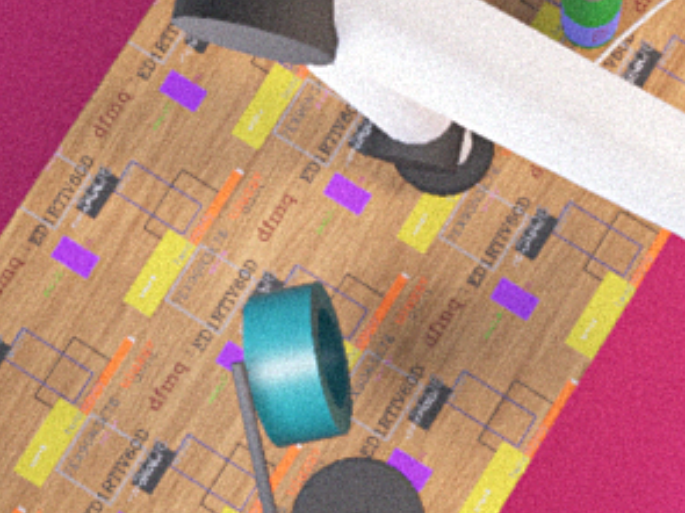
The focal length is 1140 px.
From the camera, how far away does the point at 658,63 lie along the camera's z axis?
104.6 cm

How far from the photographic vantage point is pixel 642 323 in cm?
176.9

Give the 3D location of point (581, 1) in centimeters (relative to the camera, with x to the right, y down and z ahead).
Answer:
(20.2, -21.7, 94.5)

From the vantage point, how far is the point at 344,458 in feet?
3.54

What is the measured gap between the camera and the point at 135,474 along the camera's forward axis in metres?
1.12

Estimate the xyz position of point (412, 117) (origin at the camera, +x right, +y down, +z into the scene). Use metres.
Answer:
(0.049, -0.096, 0.784)

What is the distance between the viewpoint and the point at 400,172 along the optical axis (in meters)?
1.05

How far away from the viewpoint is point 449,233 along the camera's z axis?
1.08 meters

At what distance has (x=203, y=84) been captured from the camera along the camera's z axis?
1.13 m

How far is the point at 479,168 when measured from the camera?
1.04 metres
